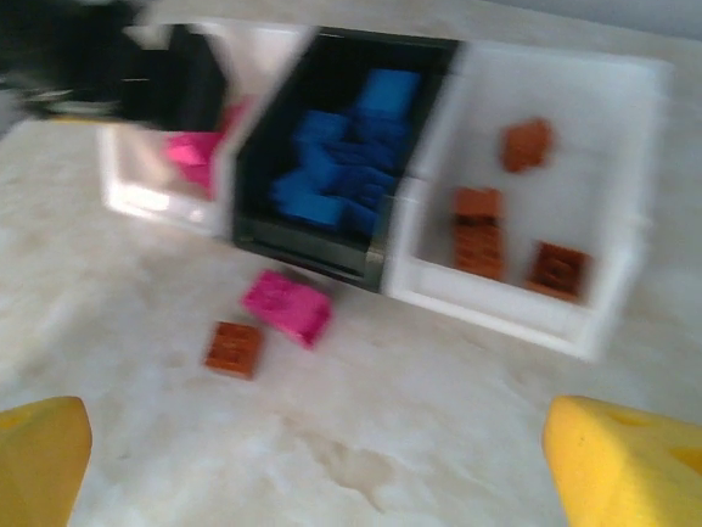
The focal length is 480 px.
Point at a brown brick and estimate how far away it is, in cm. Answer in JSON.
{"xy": [231, 348], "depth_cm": 31.4}
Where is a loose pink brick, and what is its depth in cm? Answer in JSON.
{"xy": [287, 303], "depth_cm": 31.7}
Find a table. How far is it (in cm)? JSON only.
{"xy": [437, 430], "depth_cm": 28.1}
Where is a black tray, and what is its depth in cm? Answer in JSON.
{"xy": [292, 247], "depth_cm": 32.4}
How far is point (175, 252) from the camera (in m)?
0.392
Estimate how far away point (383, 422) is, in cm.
28.9
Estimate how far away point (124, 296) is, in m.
0.380
